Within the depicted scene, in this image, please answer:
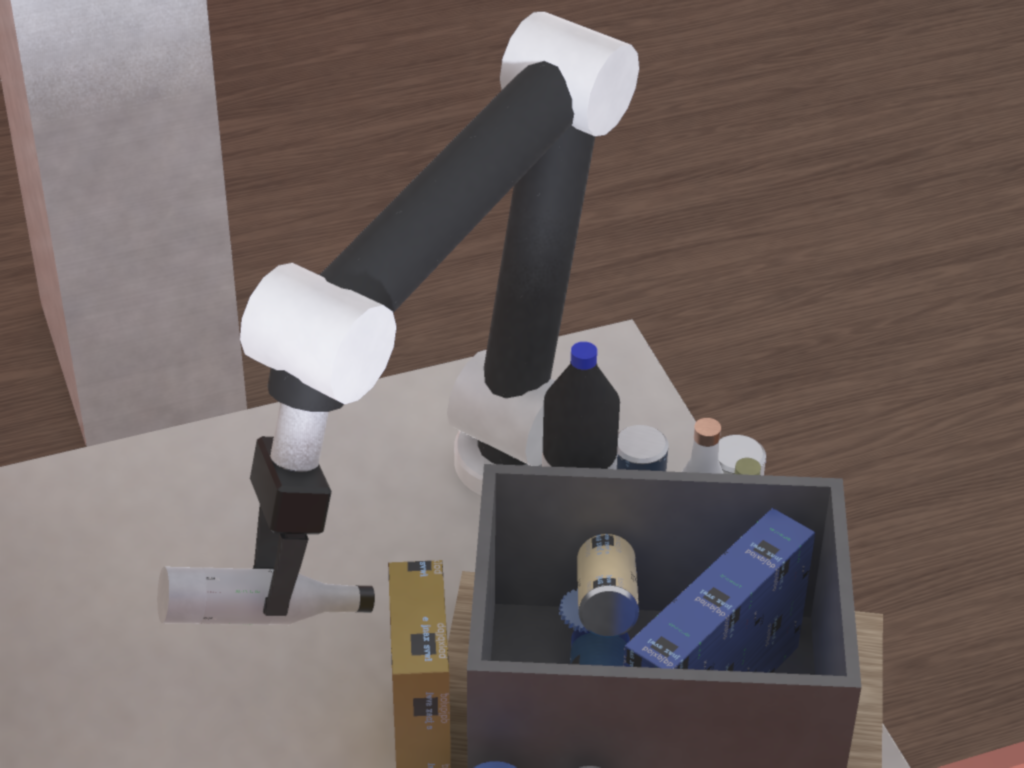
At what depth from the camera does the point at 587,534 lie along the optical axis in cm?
247.3

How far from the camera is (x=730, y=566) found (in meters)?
2.344

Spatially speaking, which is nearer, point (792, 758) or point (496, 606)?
point (792, 758)

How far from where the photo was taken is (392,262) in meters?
2.232

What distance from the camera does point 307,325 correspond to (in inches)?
85.13

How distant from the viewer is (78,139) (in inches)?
126.44

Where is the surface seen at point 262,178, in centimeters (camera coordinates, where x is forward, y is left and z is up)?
(418.2, 48.2, 39.7)

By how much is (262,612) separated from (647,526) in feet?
1.483

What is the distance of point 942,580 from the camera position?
11.222 ft

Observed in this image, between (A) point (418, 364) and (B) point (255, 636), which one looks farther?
(A) point (418, 364)

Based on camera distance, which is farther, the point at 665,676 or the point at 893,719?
the point at 893,719

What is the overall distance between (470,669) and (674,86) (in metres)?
2.425

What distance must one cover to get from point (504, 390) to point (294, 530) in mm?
455

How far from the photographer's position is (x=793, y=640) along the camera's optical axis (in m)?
2.490

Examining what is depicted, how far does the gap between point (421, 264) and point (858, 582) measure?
1393mm

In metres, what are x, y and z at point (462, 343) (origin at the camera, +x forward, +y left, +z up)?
(3.830, 0.087, 0.072)

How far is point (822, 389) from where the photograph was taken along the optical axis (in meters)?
3.749

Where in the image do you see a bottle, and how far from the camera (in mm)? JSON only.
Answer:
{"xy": [248, 597], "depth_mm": 2306}
